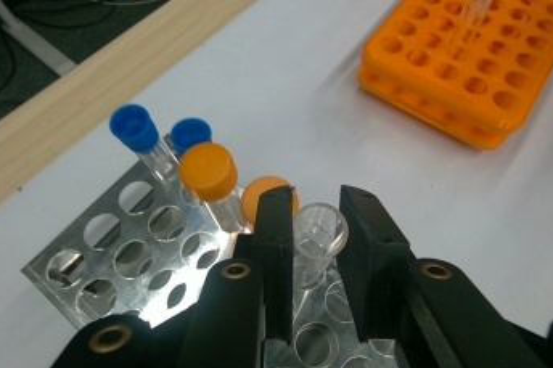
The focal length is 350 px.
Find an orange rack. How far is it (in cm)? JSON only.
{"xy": [462, 57], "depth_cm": 25.9}
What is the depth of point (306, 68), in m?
0.32
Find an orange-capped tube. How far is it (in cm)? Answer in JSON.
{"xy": [208, 172], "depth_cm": 12.8}
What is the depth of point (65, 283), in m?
0.17
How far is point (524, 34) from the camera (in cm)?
26.6
